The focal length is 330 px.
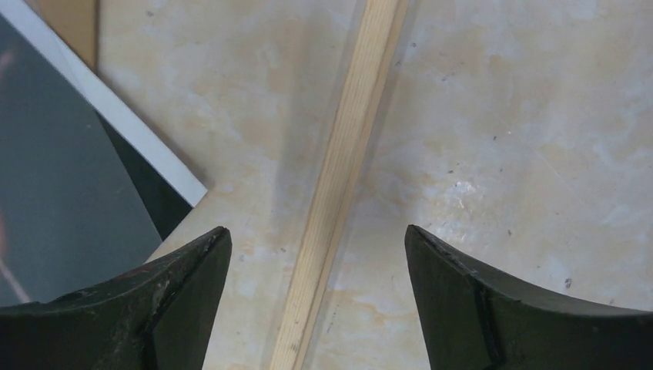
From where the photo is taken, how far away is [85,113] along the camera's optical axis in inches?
8.14

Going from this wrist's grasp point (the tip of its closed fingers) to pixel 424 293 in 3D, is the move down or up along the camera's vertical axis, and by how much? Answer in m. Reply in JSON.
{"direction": "down", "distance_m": 0.020}

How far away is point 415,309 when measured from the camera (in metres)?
0.202

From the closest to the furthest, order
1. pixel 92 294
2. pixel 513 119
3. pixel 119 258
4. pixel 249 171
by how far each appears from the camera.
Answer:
1. pixel 92 294
2. pixel 513 119
3. pixel 249 171
4. pixel 119 258

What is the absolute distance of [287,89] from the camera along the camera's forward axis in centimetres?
19.0

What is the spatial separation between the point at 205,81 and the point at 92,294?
0.148m

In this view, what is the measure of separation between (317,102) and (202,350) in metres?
0.133

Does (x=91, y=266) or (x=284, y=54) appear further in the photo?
(x=91, y=266)

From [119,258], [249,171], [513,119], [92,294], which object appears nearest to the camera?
[92,294]

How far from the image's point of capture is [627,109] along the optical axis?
167 millimetres

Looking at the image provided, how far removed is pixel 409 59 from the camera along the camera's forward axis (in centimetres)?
17.8

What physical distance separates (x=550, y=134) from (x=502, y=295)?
13.6 centimetres

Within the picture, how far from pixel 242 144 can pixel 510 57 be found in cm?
15.4

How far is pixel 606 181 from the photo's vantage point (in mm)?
175

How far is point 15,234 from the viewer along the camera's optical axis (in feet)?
0.757

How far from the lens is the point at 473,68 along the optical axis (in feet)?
0.571

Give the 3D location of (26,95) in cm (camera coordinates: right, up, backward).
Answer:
(-19.2, 5.9, -21.0)

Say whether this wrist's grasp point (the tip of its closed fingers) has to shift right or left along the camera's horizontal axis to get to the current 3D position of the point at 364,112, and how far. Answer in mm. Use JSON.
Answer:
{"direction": "right", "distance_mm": 25}

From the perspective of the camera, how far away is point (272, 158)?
0.649 ft

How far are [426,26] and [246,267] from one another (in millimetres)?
175

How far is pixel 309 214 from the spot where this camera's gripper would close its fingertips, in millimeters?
52

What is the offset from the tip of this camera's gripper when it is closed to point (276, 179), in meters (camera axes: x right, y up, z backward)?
(-0.026, 0.025, -0.051)

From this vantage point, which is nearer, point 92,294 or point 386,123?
point 92,294

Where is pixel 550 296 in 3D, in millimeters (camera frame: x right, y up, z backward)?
(53, -26, -78)

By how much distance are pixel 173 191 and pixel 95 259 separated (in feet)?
0.265

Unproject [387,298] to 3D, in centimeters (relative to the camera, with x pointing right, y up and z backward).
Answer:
(3.7, -6.8, -20.3)

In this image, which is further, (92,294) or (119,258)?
(119,258)
